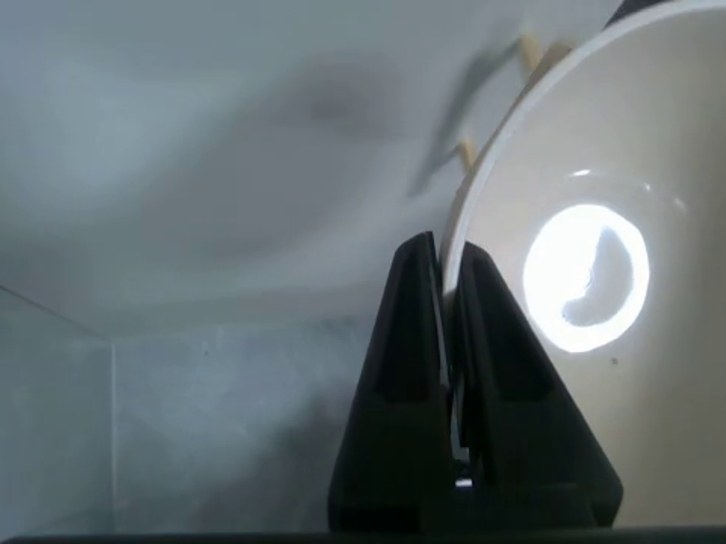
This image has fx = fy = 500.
bowl visible? Write 1 for yes and 0 for no.
1

Camera distance of the spot at pixel (652,115)? Answer in a sentence.
The depth of the spot at pixel (652,115) is 12.9cm.

Depth of the spot at pixel (619,299) from the viewer? Answer in a sentence.
From the lens, the spot at pixel (619,299) is about 15.5cm away.

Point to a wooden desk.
I don't see a wooden desk.

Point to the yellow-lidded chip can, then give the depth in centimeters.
I don't see any yellow-lidded chip can in this image.

